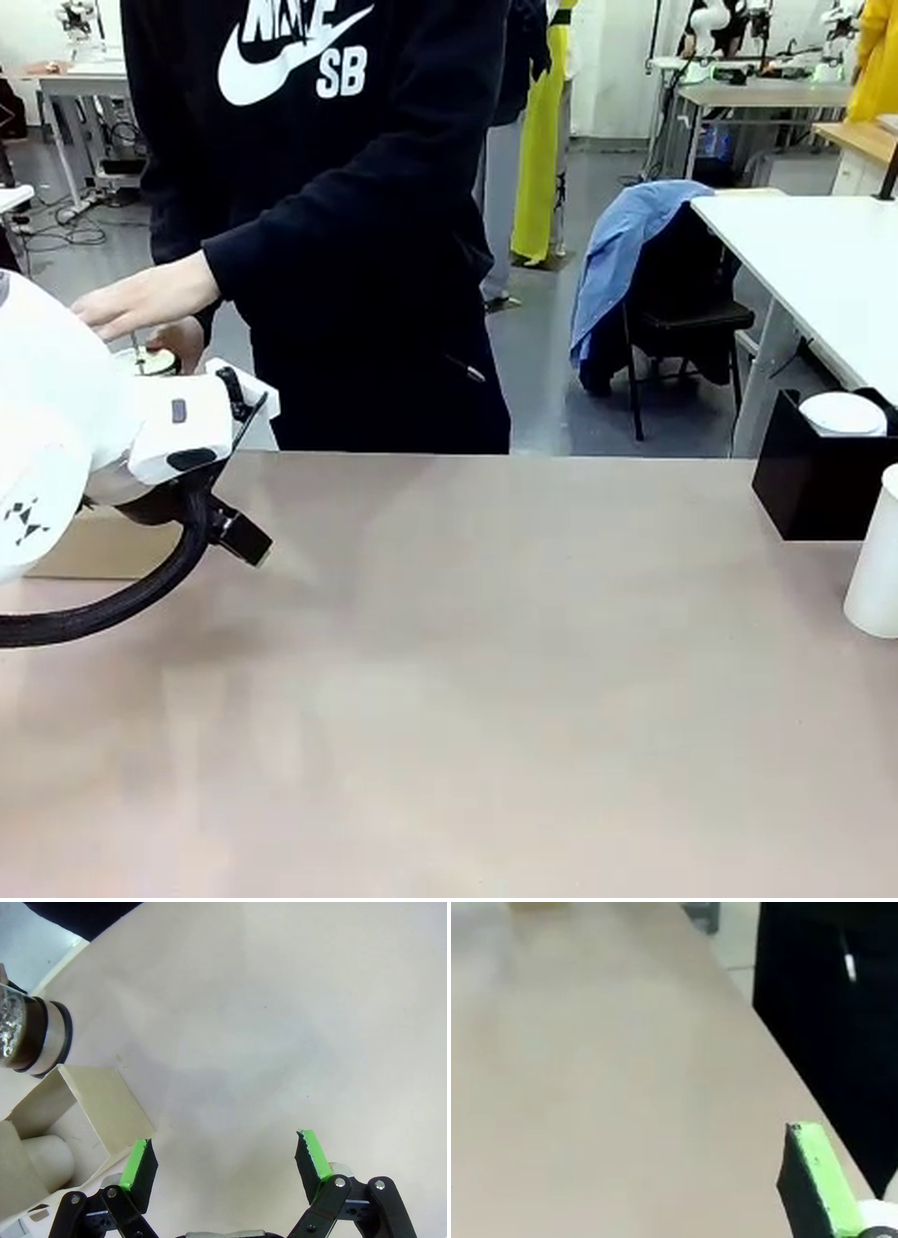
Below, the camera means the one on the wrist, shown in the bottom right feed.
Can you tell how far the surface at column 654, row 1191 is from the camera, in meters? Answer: I'd say 0.540 m.
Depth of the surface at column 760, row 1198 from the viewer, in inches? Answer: I'd say 21.5 in.
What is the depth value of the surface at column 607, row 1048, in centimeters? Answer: Roughly 66.6 cm.
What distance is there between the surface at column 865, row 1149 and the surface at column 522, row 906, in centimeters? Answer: roughly 62.2 cm
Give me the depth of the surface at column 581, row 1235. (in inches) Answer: The camera is 19.7 in from the surface at column 581, row 1235.
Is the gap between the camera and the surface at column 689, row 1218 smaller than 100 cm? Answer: Yep.
